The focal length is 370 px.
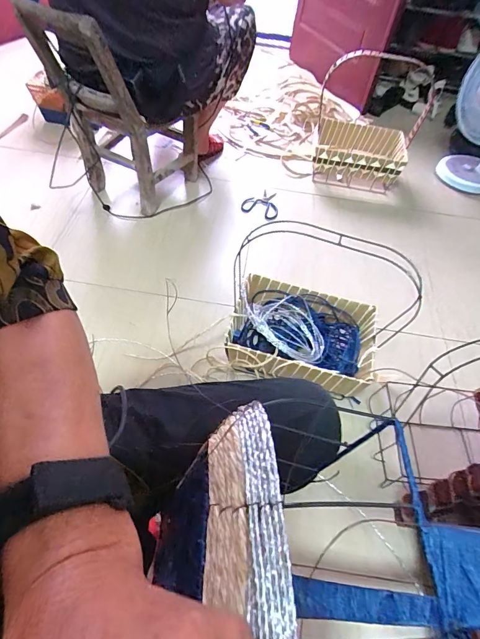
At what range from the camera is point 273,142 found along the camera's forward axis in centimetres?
158.2

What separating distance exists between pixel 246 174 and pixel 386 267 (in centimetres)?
86.6

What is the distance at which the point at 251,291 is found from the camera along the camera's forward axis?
97.3cm

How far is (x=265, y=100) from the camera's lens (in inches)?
71.39

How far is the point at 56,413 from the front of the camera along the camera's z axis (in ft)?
0.64

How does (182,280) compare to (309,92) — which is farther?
(309,92)

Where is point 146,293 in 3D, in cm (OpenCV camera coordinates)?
(-26.6, -7.3, 104.3)

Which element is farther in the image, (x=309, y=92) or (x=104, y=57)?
(x=309, y=92)

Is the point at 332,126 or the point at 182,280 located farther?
the point at 332,126

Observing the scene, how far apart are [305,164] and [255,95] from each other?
0.64 m

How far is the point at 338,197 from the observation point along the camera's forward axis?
57.28 inches

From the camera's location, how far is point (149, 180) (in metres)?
1.17

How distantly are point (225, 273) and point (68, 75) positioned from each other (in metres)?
0.69

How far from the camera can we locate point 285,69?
6.485ft

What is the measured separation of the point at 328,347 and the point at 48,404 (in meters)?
0.84

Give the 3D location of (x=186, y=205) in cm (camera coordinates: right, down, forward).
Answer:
(-19.1, -40.8, 130.3)

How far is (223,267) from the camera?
1.24m

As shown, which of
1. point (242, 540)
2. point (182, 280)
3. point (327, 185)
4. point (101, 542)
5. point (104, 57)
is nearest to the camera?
point (101, 542)

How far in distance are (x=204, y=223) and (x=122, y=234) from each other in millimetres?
285

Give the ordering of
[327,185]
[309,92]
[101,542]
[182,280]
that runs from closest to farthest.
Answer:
[101,542] < [182,280] < [327,185] < [309,92]

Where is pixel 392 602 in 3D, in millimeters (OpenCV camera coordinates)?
(225, 418, 541)

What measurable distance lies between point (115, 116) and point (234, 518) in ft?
3.56

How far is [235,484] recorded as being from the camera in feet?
0.73
